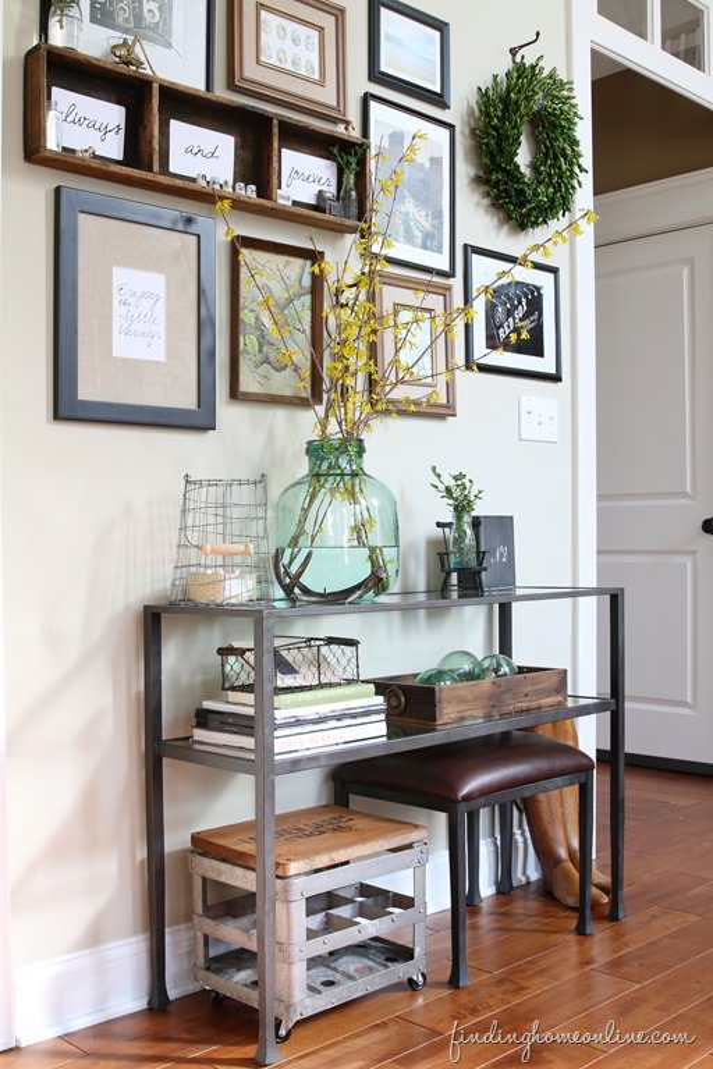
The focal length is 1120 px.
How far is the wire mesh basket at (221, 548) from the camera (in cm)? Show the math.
Opposite edges: (221, 479), (221, 605)
Physical size ~ 25.2 cm
Apparent size = 605 - 479 = 126 px
Depth = focal length * physical size / apparent size = 1120 * 25.2 / 126 = 224.0 cm
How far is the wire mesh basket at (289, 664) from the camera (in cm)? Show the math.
Opposite edges: (220, 666), (359, 661)
Physical size ~ 26.6 cm
Apparent size = sqrt((359 - 220)**2 + (666 - 661)**2) = 139 px
Depth = focal length * physical size / apparent size = 1120 * 26.6 / 139 = 214.3 cm
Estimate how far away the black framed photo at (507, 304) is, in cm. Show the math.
Opposite edges: (512, 255), (512, 375)
Physical size ~ 31.2 cm
Apparent size = 375 - 255 = 120 px
Depth = focal length * physical size / apparent size = 1120 * 31.2 / 120 = 291.2 cm
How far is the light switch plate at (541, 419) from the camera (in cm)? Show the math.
Opposite edges: (538, 397), (538, 442)
Physical size ~ 12.2 cm
Apparent size = 442 - 397 = 45 px
Depth = focal length * physical size / apparent size = 1120 * 12.2 / 45 = 303.6 cm
